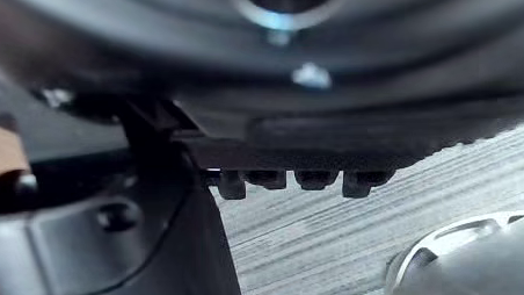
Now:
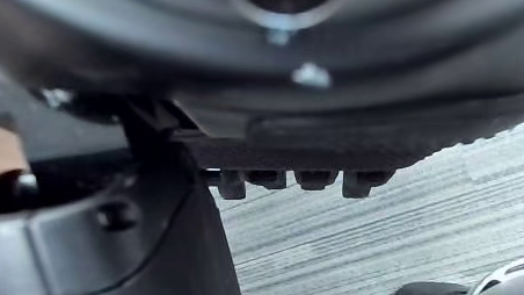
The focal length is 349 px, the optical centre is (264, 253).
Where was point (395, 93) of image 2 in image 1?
on the gripper
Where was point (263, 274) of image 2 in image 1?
[259, 254]
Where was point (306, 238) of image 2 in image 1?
[300, 215]
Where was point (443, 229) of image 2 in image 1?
[434, 195]
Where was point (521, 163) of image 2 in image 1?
hidden
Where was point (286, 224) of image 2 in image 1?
[279, 202]
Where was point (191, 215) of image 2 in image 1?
on the gripper
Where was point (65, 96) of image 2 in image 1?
on the gripper
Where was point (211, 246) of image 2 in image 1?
on the gripper
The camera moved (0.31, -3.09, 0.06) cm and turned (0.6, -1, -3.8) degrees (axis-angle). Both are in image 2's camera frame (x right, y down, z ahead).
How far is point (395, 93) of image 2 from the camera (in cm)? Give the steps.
Match in image 1: it moves with the camera, so can't triangulate
Depth ≈ 4.8 cm
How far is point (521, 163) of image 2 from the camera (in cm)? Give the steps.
Match in image 1: hidden, so can't triangulate
Depth ≈ 52.3 cm
